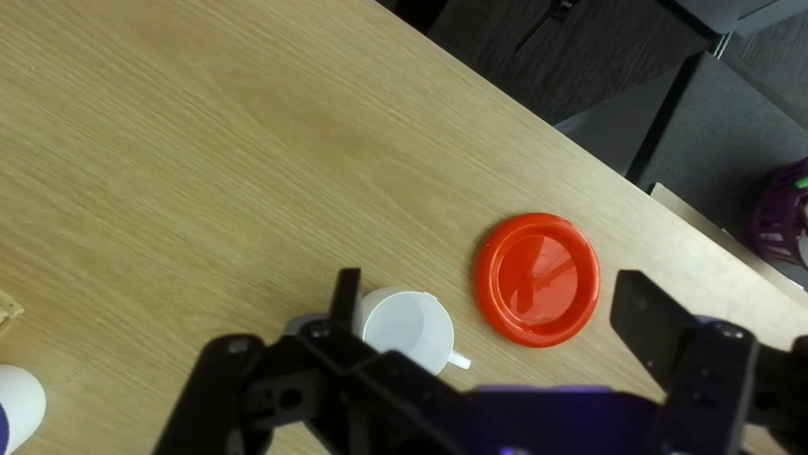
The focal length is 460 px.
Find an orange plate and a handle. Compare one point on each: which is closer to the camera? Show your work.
Orange plate: pixel (537, 266), depth ≈ 47.1 cm
Handle: pixel (458, 359), depth ≈ 37.0 cm
Depths: 37.0 < 47.1
Closer: handle
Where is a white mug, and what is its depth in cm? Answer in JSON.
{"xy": [402, 321], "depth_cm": 35.8}
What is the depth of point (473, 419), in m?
0.076
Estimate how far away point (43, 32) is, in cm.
37.9
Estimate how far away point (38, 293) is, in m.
0.369
